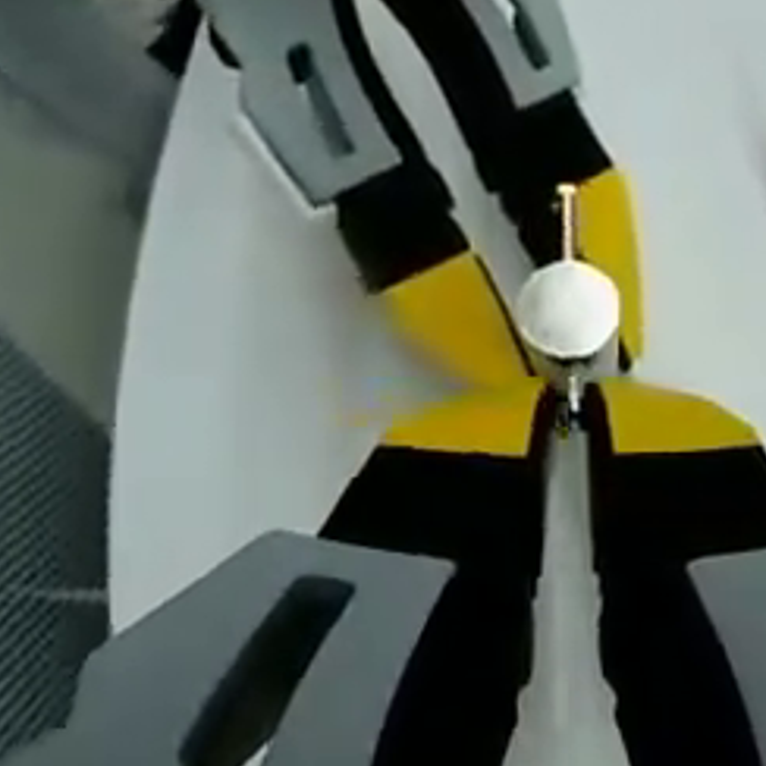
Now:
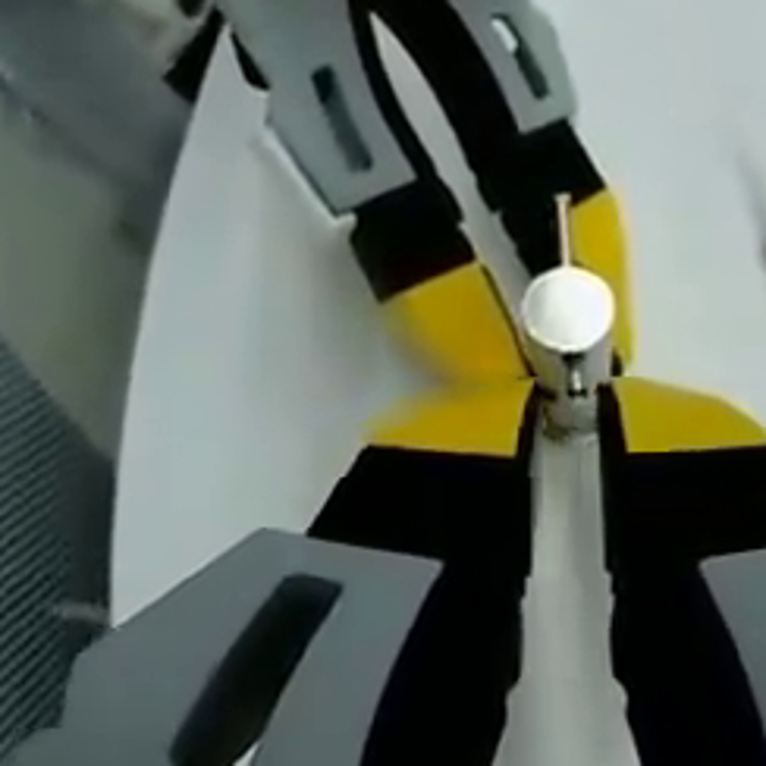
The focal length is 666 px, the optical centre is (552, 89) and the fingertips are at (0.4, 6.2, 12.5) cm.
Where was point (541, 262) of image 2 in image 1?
[544, 247]
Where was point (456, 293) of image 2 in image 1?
[449, 286]
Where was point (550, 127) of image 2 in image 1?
[551, 100]
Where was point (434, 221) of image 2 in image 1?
[423, 208]
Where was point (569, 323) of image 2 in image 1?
[568, 326]
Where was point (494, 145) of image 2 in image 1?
[491, 122]
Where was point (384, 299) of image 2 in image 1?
[375, 293]
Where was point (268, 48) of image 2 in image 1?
[237, 27]
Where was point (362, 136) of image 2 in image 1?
[343, 118]
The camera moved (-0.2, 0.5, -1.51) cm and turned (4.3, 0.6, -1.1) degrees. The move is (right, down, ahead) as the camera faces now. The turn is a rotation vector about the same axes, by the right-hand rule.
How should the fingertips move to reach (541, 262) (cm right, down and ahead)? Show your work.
In image 1: (544, 247)
Lens distortion: small
Corrected for the turn = (544, 247) rotated by (-4.3, -0.6, 1.1) degrees = (533, 301)
Shift in y = 301 - 262 = 39 px
Pixels from centre = 301 - 89 = 212 px
Depth = (focal length · move down - pixels from centre · move ahead) / shift = (666 · 0.5 - 212 · (-1.51)) / 39 = (333 - (-320.12)) / 39 = 653.12 / 39 = 16.7 cm
Right of the camera = (x - centre x) · depth / focal length = (541 - 552) · 16.7 / 666 = -0.3 cm
Down from the camera = (y - centre y) · depth / focal length = (262 - 89) · 16.7 / 666 = 4.3 cm
Offset = (right, down, depth) - fingertips = (-0.3, 4.3, 16.7) - (0.4, 6.2, 12.5) = (-0.7, -1.9, 4.2) cm
Would closing now pinch that exact spot? no
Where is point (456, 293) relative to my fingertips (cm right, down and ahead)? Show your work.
In image 1: (449, 286)
Lens distortion: small
Corrected for the turn = (449, 286) rotated by (-4.3, -0.6, 1.1) degrees = (435, 340)
Shift in y = 340 - 293 = 47 px
Pixels from centre = 340 - 89 = 251 px
Depth = (focal length · move down - pixels from centre · move ahead) / shift = (666 · 0.5 - 251 · (-1.51)) / 47 = (333 - (-379.01)) / 47 = 712.01 / 47 = 15.1 cm
Right of the camera ≈ -2.3 cm
Down from the camera ≈ 4.8 cm
Offset = (right, down, depth) - fingertips = (-2.3, 4.8, 15.1) - (0.4, 6.2, 12.5) = (-2.7, -1.4, 2.6) cm
Would closing now pinch that exact spot? no
